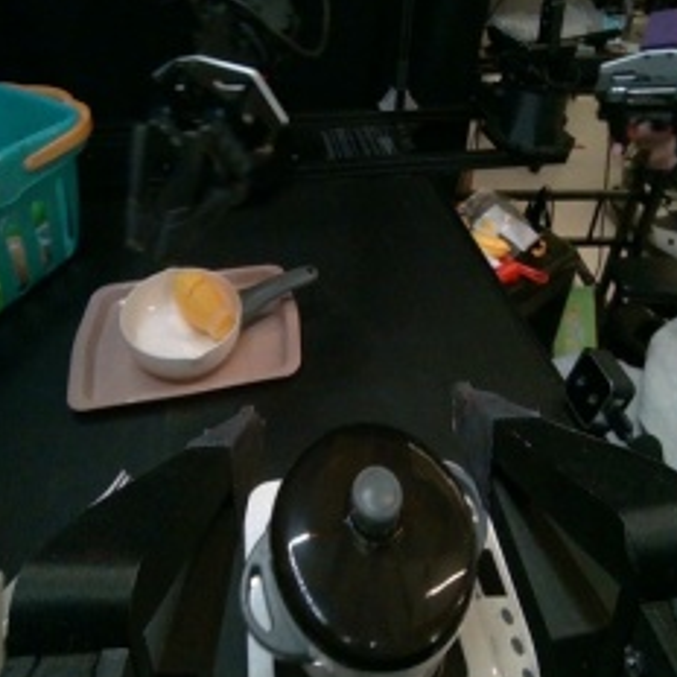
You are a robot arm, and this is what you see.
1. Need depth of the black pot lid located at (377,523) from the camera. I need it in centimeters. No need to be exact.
23 cm
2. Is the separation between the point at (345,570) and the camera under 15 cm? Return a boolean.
false
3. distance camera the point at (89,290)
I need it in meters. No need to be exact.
0.53 m
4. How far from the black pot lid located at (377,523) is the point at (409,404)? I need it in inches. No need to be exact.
8 in
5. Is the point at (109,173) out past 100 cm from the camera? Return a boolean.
false
